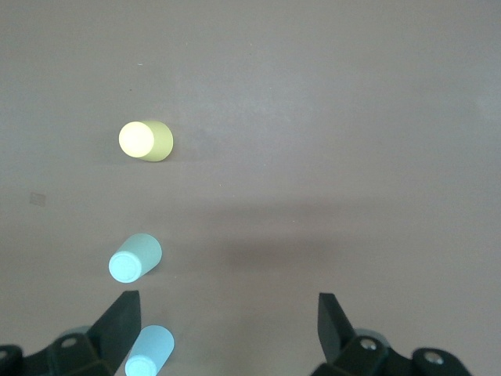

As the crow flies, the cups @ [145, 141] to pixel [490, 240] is sixty-six centimetres.
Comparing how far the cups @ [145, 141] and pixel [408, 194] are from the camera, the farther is pixel [408, 194].
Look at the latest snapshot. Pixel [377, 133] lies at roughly fifty-six centimetres from the camera.
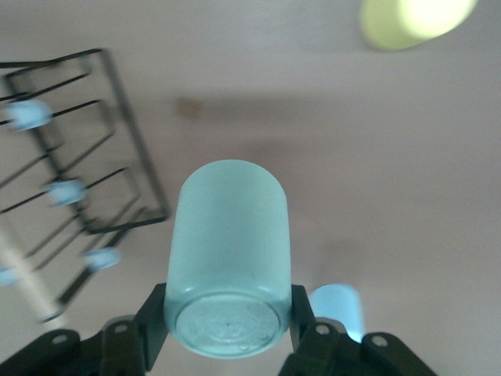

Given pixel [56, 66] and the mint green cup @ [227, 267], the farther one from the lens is pixel [56, 66].
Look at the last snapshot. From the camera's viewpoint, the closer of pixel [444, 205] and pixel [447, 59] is pixel [447, 59].
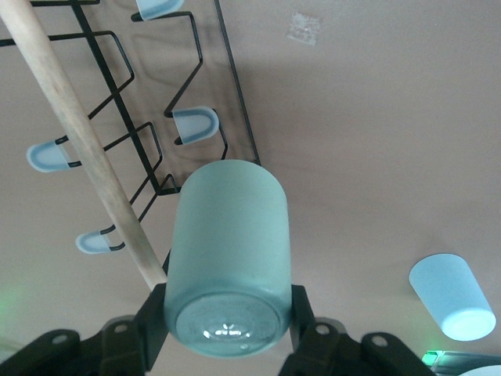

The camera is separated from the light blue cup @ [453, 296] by thirty-five centimetres.
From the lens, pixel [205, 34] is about twenty-nine centimetres away.
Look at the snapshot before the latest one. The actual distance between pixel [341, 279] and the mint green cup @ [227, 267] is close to thirty-eight centimetres.
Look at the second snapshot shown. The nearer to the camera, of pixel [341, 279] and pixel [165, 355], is pixel [341, 279].
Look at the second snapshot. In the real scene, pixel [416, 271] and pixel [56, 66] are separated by fifty-five centimetres, point to point.
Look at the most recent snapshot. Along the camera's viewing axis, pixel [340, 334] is eleven centimetres out.
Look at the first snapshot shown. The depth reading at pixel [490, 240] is fifty-eight centimetres.
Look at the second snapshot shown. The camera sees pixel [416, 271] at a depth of forty-five centimetres.
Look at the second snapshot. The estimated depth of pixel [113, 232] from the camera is forty-five centimetres.
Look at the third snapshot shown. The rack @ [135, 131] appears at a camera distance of thirty-three centimetres.
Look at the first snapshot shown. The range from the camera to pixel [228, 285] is sixty centimetres.
